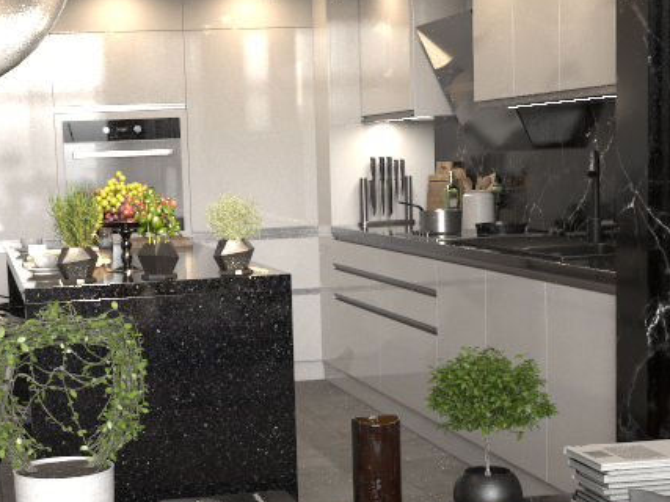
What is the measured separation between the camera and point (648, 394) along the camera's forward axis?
415cm

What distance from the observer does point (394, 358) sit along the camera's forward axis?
21.8 ft

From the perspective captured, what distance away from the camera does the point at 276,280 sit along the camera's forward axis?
15.3 ft

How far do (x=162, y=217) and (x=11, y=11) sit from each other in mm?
4099

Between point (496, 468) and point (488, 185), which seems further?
point (488, 185)

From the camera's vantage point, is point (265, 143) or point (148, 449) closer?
point (148, 449)

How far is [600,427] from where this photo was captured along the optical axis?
452 centimetres

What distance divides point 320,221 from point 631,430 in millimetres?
3828

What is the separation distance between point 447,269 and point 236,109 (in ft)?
7.70

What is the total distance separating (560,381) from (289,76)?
353cm

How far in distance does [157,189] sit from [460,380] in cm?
481

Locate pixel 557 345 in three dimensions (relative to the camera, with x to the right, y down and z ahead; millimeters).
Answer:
(762, 331, 4812)

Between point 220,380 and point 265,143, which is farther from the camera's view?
point 265,143

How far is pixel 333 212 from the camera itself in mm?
7653

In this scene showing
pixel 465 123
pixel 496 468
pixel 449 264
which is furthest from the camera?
pixel 465 123

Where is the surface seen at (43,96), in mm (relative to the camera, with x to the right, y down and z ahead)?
(-1601, -847, 7491)

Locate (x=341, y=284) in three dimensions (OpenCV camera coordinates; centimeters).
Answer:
(3, 19, 752)

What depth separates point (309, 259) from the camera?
7939 millimetres

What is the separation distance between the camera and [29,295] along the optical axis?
14.6 ft

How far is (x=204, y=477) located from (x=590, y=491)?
176 centimetres

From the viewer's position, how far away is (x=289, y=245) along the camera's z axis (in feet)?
25.9

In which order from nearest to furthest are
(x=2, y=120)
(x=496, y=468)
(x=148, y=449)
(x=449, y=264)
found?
(x=496, y=468)
(x=148, y=449)
(x=449, y=264)
(x=2, y=120)

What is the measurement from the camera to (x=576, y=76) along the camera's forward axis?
198 inches
